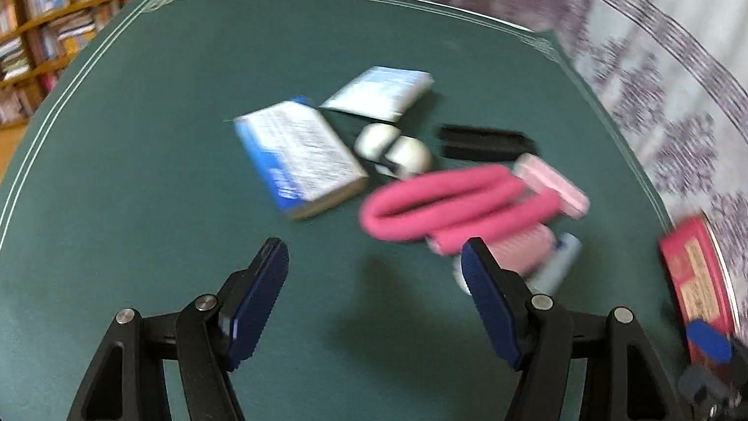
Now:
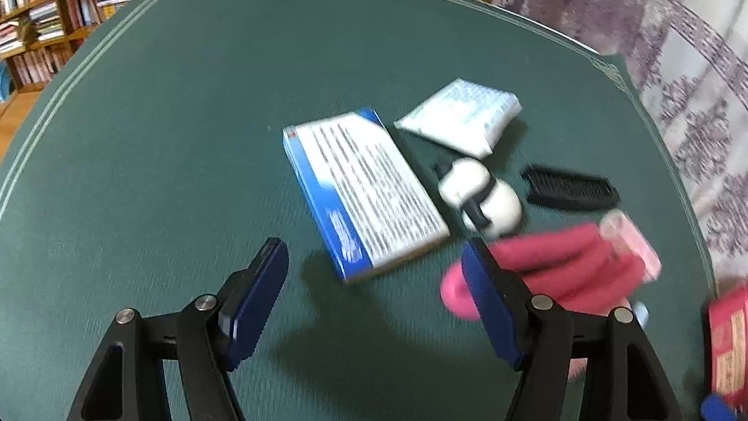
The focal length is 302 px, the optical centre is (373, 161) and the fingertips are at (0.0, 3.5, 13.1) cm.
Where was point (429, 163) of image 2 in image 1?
[348, 129]
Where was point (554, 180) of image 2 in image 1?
[467, 135]
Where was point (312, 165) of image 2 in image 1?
[258, 139]
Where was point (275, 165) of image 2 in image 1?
[231, 146]
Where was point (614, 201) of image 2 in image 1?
[530, 149]
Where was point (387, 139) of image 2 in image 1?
[316, 116]
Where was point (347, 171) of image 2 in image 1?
[284, 141]
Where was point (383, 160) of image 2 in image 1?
[312, 130]
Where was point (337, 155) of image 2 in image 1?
[276, 130]
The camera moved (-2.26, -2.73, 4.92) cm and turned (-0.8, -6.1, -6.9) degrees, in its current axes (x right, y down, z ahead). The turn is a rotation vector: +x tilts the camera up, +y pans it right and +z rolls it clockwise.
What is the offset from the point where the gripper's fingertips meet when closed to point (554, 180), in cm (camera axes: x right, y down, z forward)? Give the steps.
In image 1: (467, 135)
Lens distortion: too large to triangulate
Depth ~ 18.5 cm
Right of the camera ~ 12.7 cm
Down from the camera ~ 1.3 cm
From the fingertips = (right, down, depth) - fingertips = (12.7, 1.3, 18.5) - (0.0, 3.5, 13.1) = (12.7, -2.2, 5.4) cm
Between the fingers? no
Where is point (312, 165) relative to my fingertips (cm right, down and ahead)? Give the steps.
In image 1: (258, 139)
Lens distortion: small
Corrected for the turn = (258, 139) rotated by (0.8, 6.1, 6.9) degrees = (297, 124)
Shift in y = 124 - 165 = -41 px
Pixels from centre = 124 - 161 = -37 px
Depth = (focal length * move down - pixels from centre * move ahead) / shift = (302 * (-2.73) - (-37) * 4.92) / (-41) = (-824.46 - (-182.04)) / (-41) = -642.42 / (-41) = 15.7 cm
Right of the camera = (x - centre x) * depth / focal length = (312 - 373) * 15.7 / 302 = -3.2 cm
Down from the camera = (y - centre y) * depth / focal length = (165 - 161) * 15.7 / 302 = 0.2 cm
From the fingertips = (right, down, depth) - fingertips = (-3.2, 0.2, 15.7) - (0.0, 3.5, 13.1) = (-3.2, -3.3, 2.6) cm
Between the fingers? no
